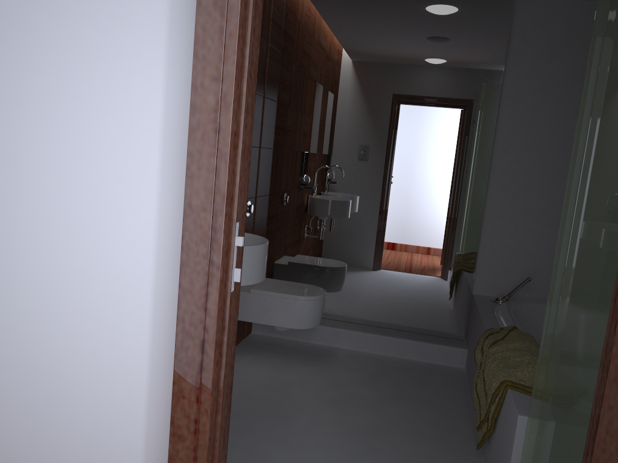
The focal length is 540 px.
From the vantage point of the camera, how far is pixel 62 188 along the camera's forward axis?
110 cm

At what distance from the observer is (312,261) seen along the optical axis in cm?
373

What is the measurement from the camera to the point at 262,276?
7.54 ft

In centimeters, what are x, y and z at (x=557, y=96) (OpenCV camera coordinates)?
(153, -83, 330)

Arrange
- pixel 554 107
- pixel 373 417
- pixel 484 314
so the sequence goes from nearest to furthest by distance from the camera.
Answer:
pixel 373 417, pixel 484 314, pixel 554 107

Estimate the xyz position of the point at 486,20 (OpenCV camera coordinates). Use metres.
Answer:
(1.10, -1.30, 3.31)

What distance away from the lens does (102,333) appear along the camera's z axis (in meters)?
1.12

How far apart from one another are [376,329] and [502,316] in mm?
948

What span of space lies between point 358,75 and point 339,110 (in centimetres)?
25

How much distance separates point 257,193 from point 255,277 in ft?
4.19

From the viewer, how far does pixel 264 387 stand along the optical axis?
113 inches

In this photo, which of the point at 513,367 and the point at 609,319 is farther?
the point at 513,367

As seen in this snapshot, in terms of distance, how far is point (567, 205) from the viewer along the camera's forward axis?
1697 mm

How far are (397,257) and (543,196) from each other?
100 centimetres

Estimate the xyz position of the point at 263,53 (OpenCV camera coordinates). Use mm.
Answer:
(-275, -1078, 3234)

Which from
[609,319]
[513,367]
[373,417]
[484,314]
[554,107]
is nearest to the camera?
[609,319]

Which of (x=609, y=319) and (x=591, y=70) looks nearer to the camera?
(x=609, y=319)

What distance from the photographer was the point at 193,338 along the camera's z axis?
3.35 ft

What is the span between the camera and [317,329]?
11.9 ft

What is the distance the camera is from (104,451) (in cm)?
116

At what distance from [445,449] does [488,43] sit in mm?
2385

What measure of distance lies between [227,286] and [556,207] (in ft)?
9.58

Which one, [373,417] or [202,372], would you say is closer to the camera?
[202,372]
